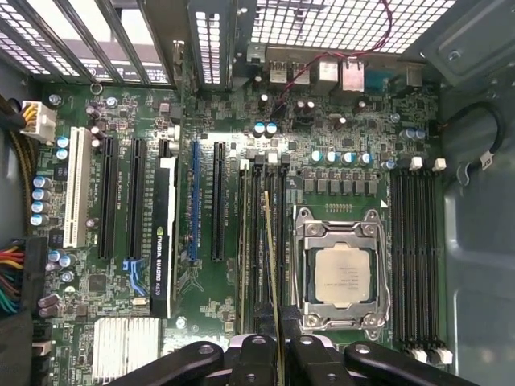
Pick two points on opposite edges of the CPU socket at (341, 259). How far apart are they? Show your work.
True size ≈ 8.2 cm
Edges: (339, 328), (343, 221)
Size in pixels = √((343 − 339)² + (328 − 221)²) = 107 px
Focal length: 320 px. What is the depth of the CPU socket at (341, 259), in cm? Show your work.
Distance = focal length × true size ÷ size in pixels = 320 × 8.2 ÷ 107 = 24.5 cm
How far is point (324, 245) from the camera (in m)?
0.244
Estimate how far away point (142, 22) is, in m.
0.167
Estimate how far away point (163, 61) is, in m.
0.207
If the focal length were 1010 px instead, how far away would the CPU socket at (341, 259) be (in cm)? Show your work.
Distance = focal length × true size ÷ size in pixels = 1010 × 8.2 ÷ 107 = 77.4 cm
